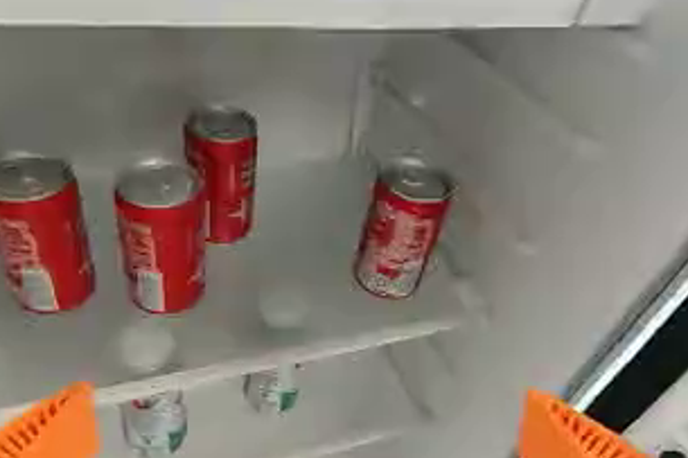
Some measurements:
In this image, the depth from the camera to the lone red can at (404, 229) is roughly 39 cm.
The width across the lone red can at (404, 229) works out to 5 cm.
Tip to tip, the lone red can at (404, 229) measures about 11 cm.
